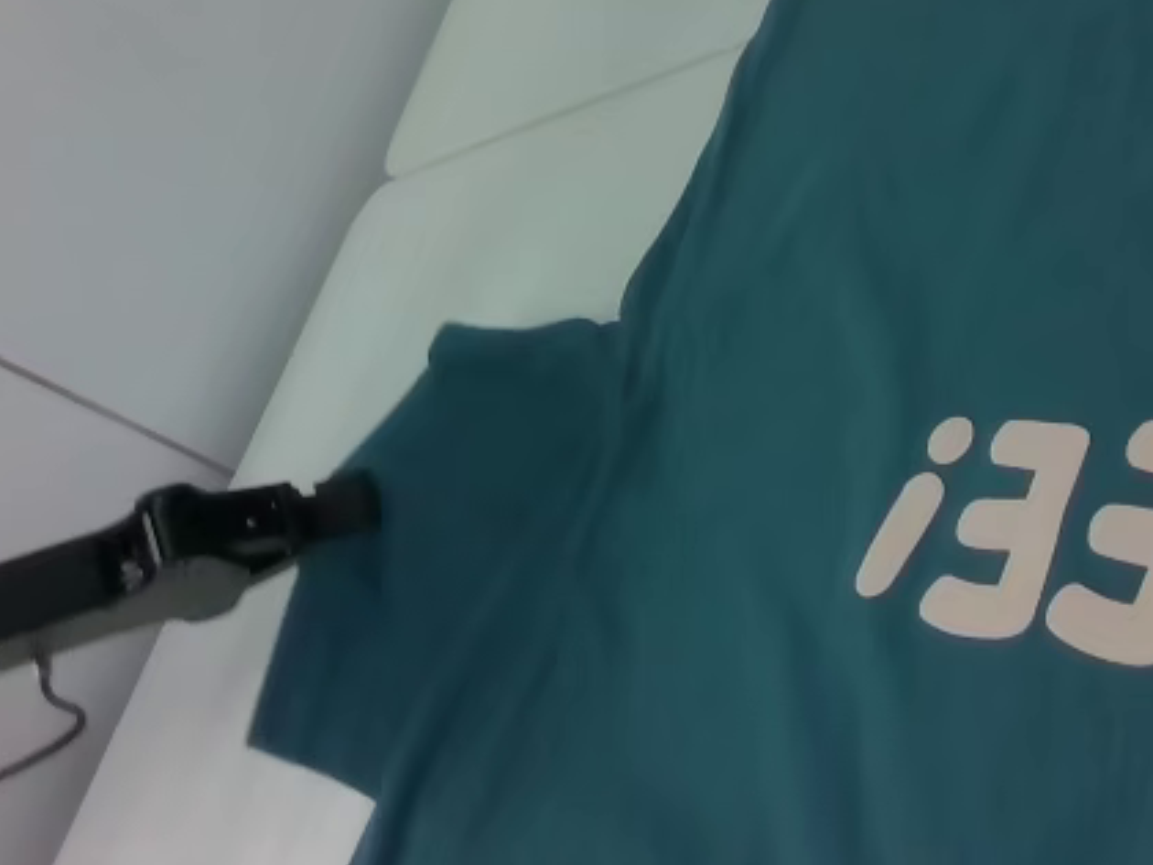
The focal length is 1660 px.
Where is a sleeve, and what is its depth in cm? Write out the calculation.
Position in the image: (498, 427)
Edges: (278, 755), (563, 324)
Span in pixels = sqrt((563 - 278)**2 + (755 - 324)**2) = 517 px
True span ~ 20.5 cm
Depth = focal length * true span / span in pixels = 1660 * 20.5 / 517 = 65.8 cm
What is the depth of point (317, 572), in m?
0.664
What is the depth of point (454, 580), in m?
0.601
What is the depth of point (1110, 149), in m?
0.428
